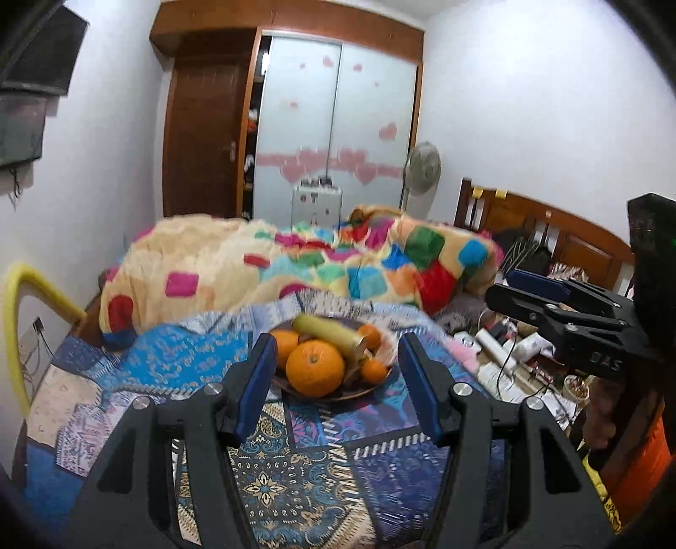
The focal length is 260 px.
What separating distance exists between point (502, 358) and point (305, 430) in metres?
0.630

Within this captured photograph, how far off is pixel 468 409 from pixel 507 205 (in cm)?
162.7

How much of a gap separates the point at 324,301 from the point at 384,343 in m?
0.254

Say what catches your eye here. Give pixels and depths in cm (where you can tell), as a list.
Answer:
- patterned bedspread (296, 473): 19.7 cm
- colourful checked blanket (296, 262)
- yellow-green banana-like fruit (328, 334): 31.4 cm
- fan (423, 169): 177.3 cm
- wardrobe (334, 127): 195.8 cm
- wooden headboard (571, 237)

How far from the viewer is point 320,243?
107.4 cm

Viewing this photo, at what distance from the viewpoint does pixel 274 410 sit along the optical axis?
27.3cm

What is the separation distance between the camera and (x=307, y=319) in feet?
1.139

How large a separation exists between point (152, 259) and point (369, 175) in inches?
77.64

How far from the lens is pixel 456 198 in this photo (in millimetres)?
1765

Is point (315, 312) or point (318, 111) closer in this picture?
point (315, 312)

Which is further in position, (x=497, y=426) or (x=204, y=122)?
(x=204, y=122)

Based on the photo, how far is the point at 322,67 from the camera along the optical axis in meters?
1.694

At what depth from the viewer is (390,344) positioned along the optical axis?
348 mm

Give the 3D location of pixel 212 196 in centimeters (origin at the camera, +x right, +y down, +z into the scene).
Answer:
(-131.2, -78.8, 239.5)

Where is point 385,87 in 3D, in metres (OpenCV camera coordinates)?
(0.421, -1.674, 1.894)

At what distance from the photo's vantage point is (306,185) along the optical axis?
1.859 metres

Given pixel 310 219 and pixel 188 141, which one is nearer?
pixel 310 219

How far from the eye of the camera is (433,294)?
2.401 ft
